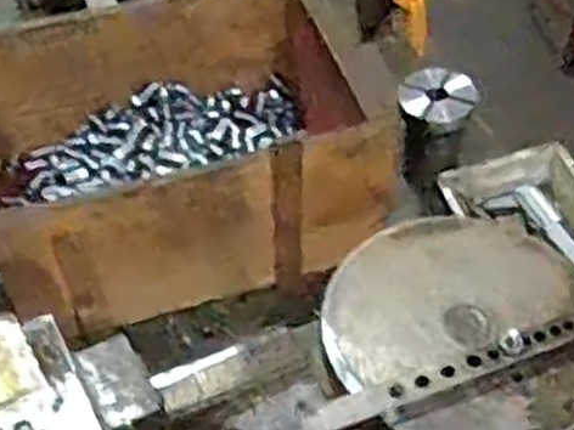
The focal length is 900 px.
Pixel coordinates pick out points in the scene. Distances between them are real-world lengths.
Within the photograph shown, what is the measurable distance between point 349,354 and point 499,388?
0.097 m

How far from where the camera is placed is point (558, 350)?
569mm

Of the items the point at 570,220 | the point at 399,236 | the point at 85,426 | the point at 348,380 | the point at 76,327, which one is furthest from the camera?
the point at 570,220

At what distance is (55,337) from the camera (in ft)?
1.961

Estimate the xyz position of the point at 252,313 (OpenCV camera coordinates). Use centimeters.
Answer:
(-3.0, 8.7, 78.6)

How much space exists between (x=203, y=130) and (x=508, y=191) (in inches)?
11.49

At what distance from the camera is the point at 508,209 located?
843mm

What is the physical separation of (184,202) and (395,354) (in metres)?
0.221

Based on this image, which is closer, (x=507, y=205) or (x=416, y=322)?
(x=416, y=322)

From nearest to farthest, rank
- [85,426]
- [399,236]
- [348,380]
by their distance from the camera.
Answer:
[85,426]
[348,380]
[399,236]

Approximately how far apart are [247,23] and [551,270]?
16.08 inches

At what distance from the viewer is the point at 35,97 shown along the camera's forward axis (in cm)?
86.6

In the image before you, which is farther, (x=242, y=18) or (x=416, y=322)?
(x=242, y=18)

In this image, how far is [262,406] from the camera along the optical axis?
1.976ft

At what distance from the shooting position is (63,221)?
672mm

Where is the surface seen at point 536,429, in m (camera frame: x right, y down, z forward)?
(0.155, 0.132, 0.544)

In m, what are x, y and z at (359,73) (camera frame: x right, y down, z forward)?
(0.083, -0.158, 1.040)

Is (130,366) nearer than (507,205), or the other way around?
(130,366)

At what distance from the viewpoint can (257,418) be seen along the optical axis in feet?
1.953

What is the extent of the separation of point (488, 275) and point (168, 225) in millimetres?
253

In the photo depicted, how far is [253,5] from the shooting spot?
0.875 meters

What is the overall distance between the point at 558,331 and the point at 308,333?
0.557 feet

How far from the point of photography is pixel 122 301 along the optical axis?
29.28 inches
